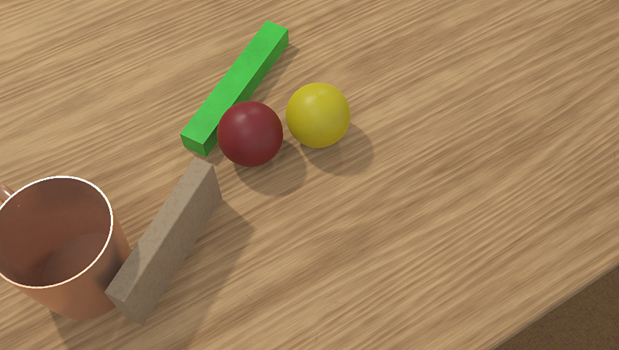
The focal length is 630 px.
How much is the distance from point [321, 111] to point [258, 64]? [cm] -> 10.2 cm
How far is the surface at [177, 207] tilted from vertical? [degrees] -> 90°
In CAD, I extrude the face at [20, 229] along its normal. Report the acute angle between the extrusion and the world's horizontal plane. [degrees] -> 3°
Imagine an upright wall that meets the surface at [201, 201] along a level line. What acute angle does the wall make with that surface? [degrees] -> 0°
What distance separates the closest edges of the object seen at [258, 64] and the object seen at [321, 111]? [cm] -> 4.8 cm
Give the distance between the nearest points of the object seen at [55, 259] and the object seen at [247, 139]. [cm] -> 10.4 cm
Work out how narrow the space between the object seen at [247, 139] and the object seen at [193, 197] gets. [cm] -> 2.5 cm
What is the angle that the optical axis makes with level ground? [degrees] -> 60°
